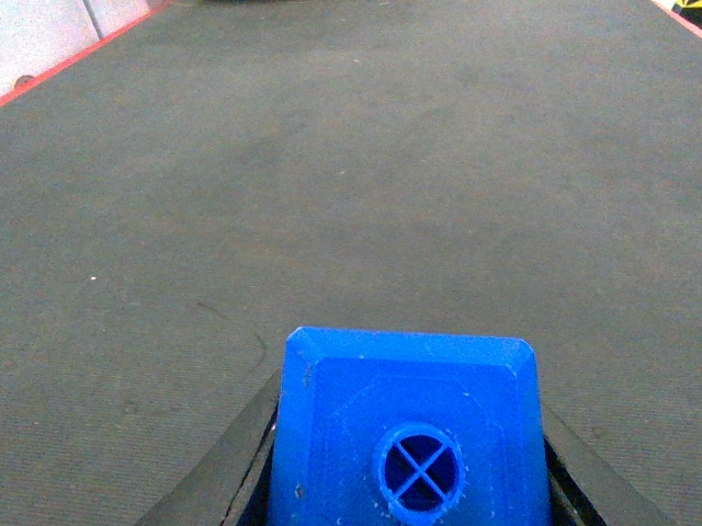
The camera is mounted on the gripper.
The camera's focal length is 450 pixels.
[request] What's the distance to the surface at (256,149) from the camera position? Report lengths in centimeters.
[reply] 61.3 centimeters
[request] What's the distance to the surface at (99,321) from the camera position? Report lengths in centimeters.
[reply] 39.4 centimeters
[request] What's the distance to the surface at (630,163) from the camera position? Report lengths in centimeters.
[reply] 53.5 centimeters
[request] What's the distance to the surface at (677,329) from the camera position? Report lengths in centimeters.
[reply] 35.0 centimeters
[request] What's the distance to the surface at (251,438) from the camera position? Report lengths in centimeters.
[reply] 7.1 centimeters
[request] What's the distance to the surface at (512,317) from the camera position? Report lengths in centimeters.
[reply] 36.9 centimeters
